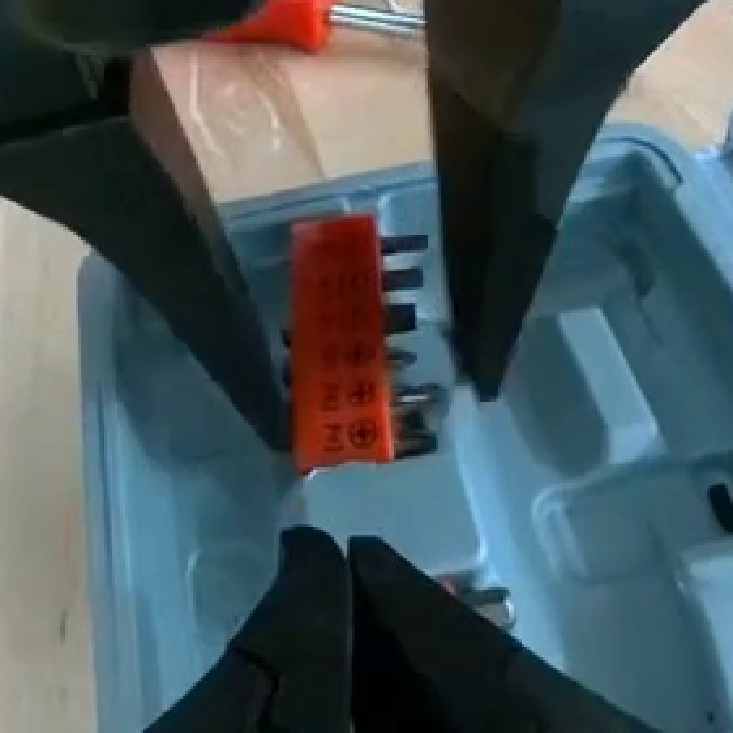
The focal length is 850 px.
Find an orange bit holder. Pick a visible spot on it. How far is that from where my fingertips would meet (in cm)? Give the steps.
Where the fingertips would meet: at (352, 579), depth ≈ 10.9 cm
Orange bit holder: at (337, 332), depth ≈ 16.0 cm
Ahead = object depth − fingertip depth = 16.0 − 10.9 = 5.1 cm
Right of the fingertips ≈ 0.2 cm
Down from the fingertips ≈ -3.8 cm
Straight-line distance = √(ahead² + right² + down²) = √(5.1² + 0.2² + (-3.8)²) = 6.4 cm
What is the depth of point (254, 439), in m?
0.172
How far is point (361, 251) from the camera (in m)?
0.167
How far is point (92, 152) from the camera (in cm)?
11.0
